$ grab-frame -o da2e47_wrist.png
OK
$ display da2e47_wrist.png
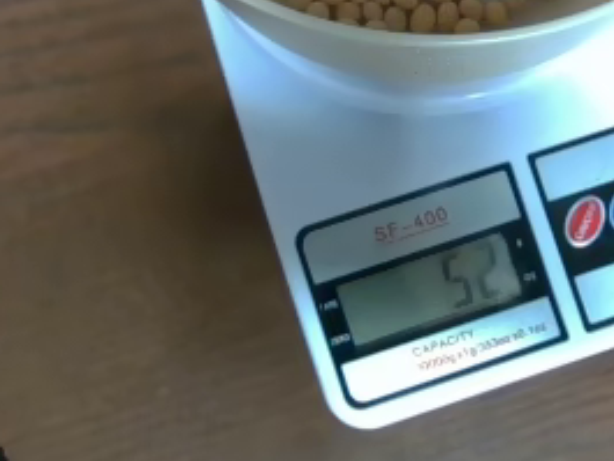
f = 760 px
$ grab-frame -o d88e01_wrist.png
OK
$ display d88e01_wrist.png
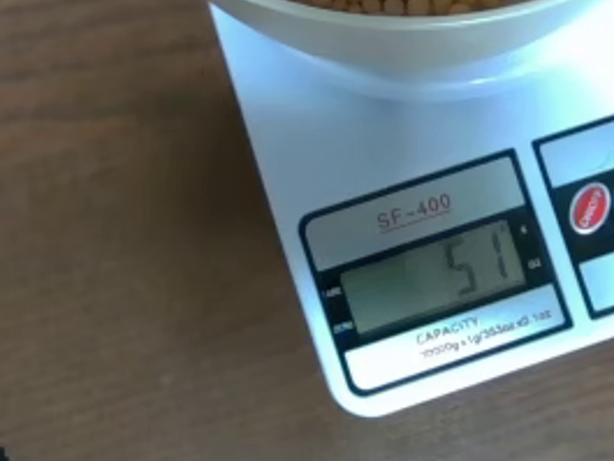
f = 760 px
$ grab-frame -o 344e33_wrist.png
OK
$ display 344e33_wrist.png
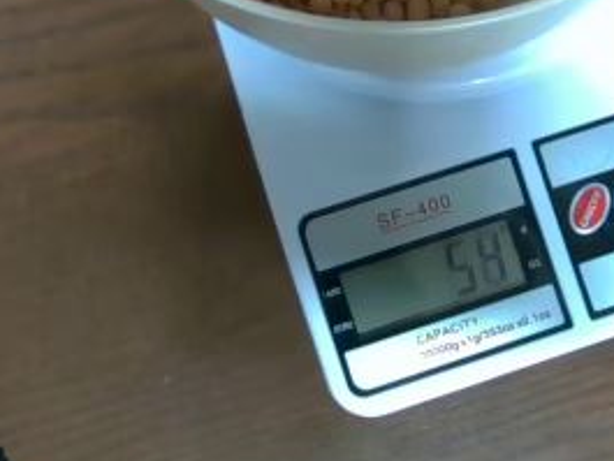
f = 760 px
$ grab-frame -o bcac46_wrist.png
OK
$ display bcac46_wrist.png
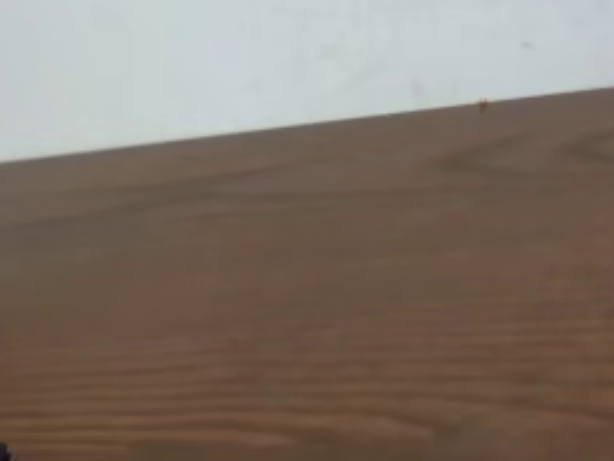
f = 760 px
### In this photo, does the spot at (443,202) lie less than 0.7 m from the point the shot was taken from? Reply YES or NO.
YES

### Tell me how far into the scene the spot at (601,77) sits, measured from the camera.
0.565 m.

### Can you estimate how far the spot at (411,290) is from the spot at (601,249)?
Just about 0.106 m.

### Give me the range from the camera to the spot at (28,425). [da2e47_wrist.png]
Roughly 0.241 m.

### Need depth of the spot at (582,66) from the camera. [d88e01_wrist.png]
About 0.219 m.

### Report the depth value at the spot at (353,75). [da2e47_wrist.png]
The camera is 0.192 m from the spot at (353,75).

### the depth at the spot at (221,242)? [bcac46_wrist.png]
Roughly 0.499 m.

